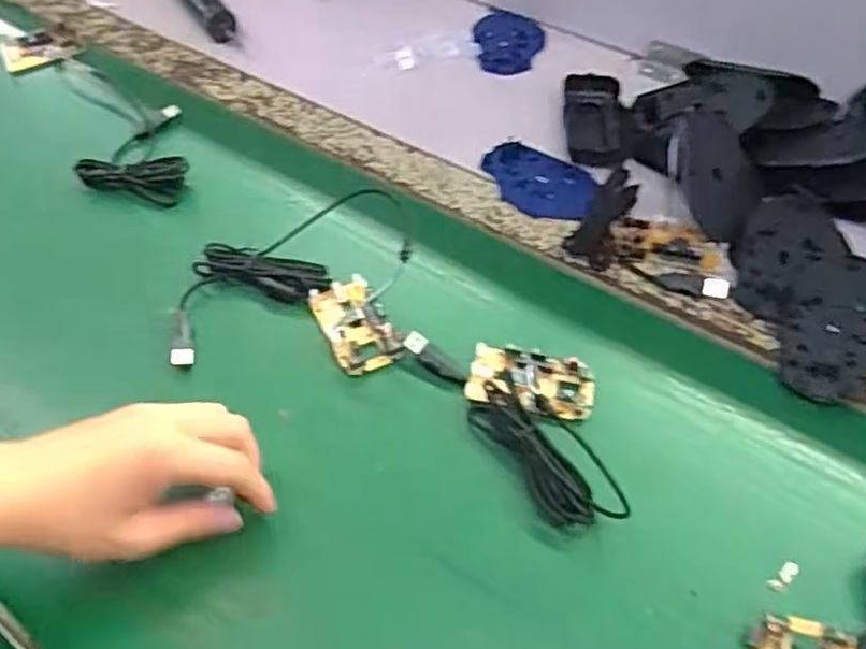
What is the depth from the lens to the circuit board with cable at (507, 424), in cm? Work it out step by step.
Opposite edges: (416, 332), (578, 529)
Real size parallel to the image plane: about 16.1 cm
Size in the image = sqrt((578 - 416)^2 + (529 - 332)^2) = 255 px
Focal length: about 730 px
Distance = focal length * real size / size in the image = 730 * 16.1 / 255 = 46.1 cm
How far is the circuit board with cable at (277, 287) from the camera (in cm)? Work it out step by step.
Opposite edges: (170, 334), (407, 215)
Real size parallel to the image plane: about 18.9 cm
Size in the image = sqrt((407 - 170)^2 + (334 - 215)^2) = 265 px
Distance = focal length * real size / size in the image = 730 * 18.9 / 265 = 52.1 cm
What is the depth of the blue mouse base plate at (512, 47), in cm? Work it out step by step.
Opposite edges: (471, 40), (545, 40)
Real size parallel to the image plane: about 7.7 cm
Size in the image = 545 - 471 = 74 px
Distance = focal length * real size / size in the image = 730 * 7.7 / 74 = 76.0 cm
